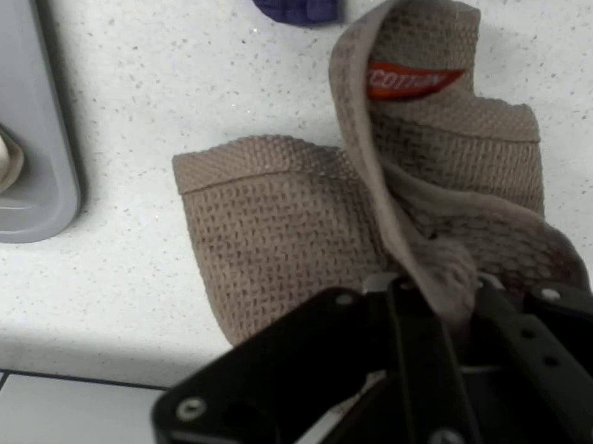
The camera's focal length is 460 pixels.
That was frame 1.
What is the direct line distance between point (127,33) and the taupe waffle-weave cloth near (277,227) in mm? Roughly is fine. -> 165
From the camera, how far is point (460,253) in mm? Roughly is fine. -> 139
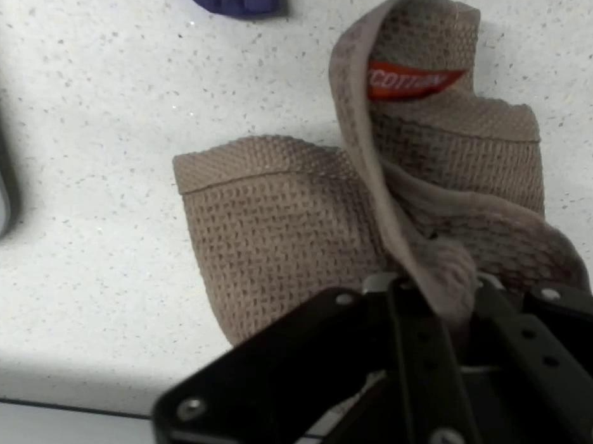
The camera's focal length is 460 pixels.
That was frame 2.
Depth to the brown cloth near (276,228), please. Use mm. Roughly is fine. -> 162
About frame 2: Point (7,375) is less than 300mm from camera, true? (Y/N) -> N.
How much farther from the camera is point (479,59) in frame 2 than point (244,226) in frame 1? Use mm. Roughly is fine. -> 73
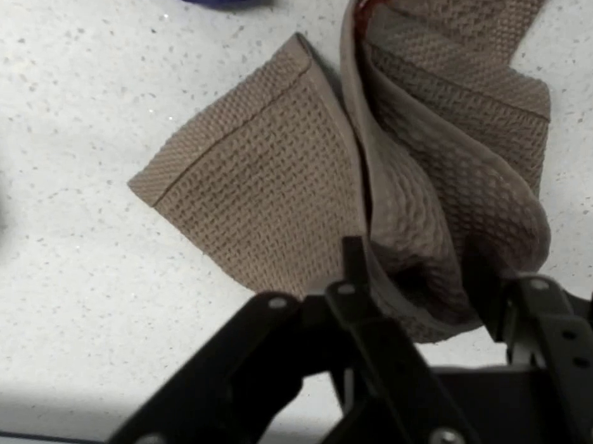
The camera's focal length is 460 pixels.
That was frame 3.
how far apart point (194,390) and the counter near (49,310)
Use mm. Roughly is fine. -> 284
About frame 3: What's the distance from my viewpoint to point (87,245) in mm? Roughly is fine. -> 294
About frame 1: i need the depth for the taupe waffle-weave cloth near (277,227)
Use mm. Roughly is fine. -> 160
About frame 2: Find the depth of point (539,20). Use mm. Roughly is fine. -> 221
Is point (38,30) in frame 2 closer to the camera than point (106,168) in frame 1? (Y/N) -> Y.
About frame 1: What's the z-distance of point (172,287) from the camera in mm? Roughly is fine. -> 397
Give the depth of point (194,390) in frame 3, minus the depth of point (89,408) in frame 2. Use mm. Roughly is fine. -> -379
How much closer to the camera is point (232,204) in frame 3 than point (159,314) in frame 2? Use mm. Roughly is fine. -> 140
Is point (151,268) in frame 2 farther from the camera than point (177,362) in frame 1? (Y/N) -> N.
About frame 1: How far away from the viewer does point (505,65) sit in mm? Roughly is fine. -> 259
